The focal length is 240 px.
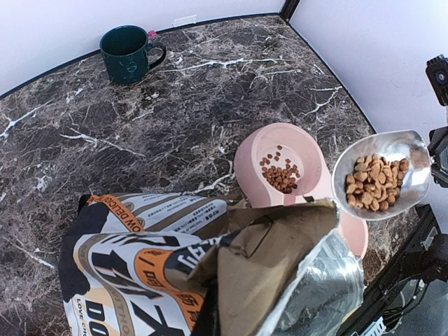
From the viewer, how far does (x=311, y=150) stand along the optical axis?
0.404m

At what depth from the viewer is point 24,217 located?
1.008 ft

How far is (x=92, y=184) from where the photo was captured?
1.159 ft

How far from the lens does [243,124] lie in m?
0.445

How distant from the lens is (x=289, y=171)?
0.415 metres

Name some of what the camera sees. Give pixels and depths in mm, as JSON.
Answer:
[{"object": "shiny silvery scoop", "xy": [413, 150], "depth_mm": 146}]

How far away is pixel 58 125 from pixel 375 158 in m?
0.472

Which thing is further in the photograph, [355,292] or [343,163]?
[343,163]

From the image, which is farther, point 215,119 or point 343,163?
point 215,119

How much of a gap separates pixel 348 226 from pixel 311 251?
38.0cm

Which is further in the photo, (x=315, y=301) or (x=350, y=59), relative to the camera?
(x=350, y=59)

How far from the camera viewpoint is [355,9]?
46.0 centimetres

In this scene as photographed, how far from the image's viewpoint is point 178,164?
0.393 metres

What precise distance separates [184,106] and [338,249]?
39.9cm

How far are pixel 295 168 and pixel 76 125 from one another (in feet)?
1.340

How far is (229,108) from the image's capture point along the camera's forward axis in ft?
1.480

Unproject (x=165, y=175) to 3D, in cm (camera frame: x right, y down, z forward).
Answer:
(-8.5, 1.1, 38.3)

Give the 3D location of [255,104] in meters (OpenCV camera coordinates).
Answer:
(0.076, -0.128, 0.467)
